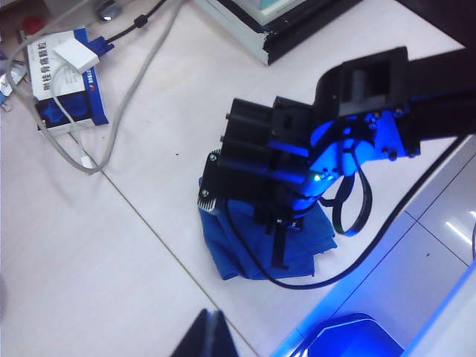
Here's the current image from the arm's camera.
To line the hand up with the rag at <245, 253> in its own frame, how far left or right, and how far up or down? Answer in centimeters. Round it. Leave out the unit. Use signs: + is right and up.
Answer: [1, -21]
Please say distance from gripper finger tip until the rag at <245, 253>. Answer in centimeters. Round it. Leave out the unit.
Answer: 34
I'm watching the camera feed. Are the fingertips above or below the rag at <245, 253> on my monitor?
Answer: below
